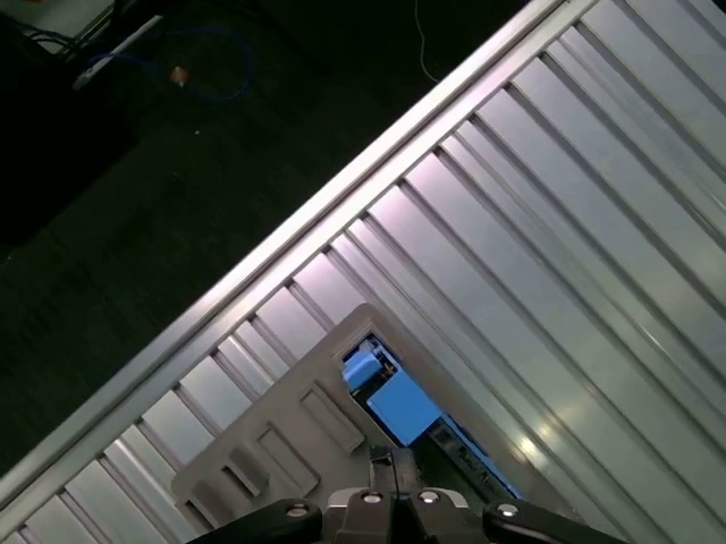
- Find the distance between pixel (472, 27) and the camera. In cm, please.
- 121.7 cm.
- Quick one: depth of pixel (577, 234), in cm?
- It's roughly 35.9 cm from the lens.
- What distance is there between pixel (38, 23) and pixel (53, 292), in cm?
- Estimated: 66.1 cm.
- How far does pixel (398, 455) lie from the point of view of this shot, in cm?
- Maybe 15.2 cm.
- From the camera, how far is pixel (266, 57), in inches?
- Somewhere near 47.4 in.
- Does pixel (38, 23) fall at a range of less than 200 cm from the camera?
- Yes
